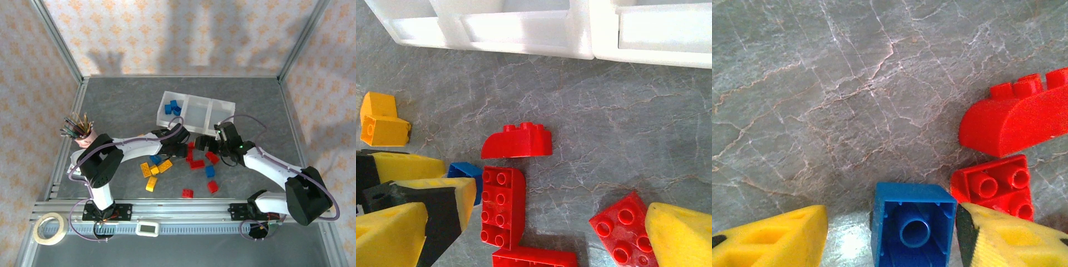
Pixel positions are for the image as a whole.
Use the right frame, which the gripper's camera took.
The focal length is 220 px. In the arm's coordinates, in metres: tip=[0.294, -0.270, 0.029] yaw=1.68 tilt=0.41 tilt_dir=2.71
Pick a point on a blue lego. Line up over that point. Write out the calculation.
Blue lego: pixel (913, 227)
Spot straight below the gripper: (890, 214)
Error right in the image ≈ 0.011 m
Error up in the image ≈ -0.007 m
Image right, in the arm's axes = (cos(yaw), sin(yaw)) = (cos(1.68), sin(1.68)) = (-0.109, 0.994)
Image up, in the arm's axes = (-sin(yaw), cos(yaw)) = (-0.994, -0.109)
Move = error right × image right + error up × image up = 0.011 × (-0.109, 0.994) + (-0.007) × (-0.994, -0.109) = (0.006, 0.012) m
New position = tip + move = (0.294, -0.270) + (0.006, 0.012) = (0.300, -0.258) m
Length of the move = √(0.006² + 0.012²) = 0.013 m
Already lined up (within 0.02 m)? 0.013 < 0.02, so yes
